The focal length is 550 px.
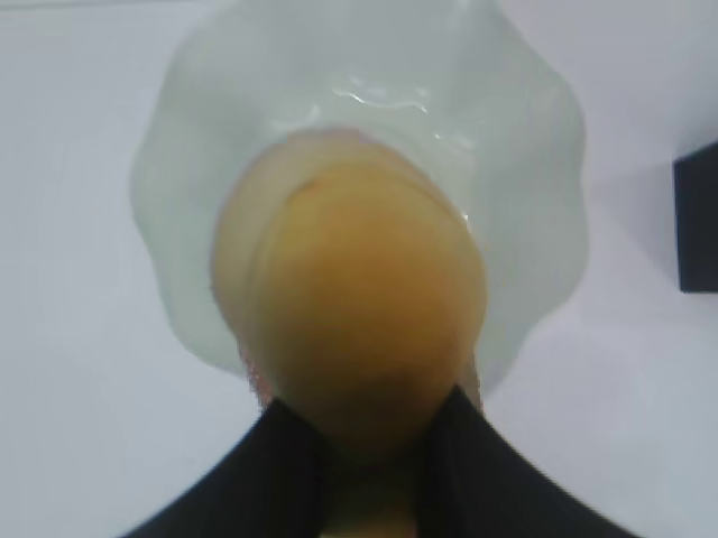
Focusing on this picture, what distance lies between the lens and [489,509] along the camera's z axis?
0.217ft

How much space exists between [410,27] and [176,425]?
0.819ft

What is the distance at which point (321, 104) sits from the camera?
1.011ft

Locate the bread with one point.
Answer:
(353, 303)

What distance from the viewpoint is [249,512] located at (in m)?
0.066

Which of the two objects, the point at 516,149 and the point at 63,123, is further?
the point at 63,123

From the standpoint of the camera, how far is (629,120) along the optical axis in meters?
0.306

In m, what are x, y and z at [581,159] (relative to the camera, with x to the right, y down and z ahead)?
(0.122, -0.050, 0.307)

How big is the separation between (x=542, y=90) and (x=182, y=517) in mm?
277

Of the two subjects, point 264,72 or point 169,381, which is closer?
point 264,72

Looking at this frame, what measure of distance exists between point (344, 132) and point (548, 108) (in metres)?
0.109

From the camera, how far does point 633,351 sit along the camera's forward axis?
0.983ft

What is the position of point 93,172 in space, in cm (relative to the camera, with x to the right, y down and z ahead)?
(-15.4, -4.5, 32.2)

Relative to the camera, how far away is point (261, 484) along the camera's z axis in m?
0.072

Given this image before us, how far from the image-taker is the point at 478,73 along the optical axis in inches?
11.05

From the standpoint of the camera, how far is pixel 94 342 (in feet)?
1.040

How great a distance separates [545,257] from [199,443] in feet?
0.718

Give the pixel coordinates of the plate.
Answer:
(527, 168)

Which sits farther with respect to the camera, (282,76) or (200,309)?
(200,309)
